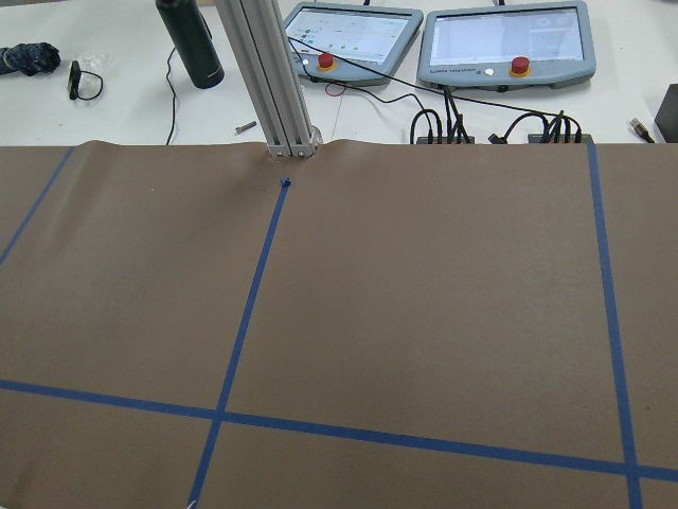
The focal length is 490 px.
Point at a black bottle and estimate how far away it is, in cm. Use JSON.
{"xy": [182, 18], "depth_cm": 91.7}
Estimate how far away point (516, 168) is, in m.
0.64
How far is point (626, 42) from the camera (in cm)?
88.3
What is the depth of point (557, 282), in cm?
53.6
